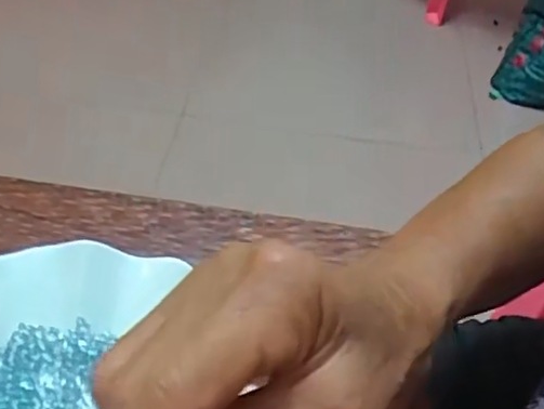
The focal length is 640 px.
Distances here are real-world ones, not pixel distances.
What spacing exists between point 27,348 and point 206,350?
0.157 metres

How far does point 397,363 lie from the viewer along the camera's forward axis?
202 mm

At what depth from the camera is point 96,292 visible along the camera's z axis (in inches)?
12.59

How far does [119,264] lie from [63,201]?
0.260ft

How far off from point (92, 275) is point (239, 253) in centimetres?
14.8

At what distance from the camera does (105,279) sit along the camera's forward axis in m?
0.322

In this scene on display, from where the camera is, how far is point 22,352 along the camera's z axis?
30.3 centimetres

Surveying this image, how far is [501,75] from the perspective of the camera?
53.51 inches

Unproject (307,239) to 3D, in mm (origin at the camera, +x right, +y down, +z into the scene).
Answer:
(21, 19, 375)

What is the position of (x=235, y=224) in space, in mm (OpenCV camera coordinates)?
(-21, 11, 377)

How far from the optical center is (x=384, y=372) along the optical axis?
197 mm

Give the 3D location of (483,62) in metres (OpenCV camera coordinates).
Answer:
(0.653, -0.438, 1.921)

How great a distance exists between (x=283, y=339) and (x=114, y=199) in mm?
230

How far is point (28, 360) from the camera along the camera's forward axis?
302mm

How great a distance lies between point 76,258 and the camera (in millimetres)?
325

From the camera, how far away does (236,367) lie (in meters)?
0.176
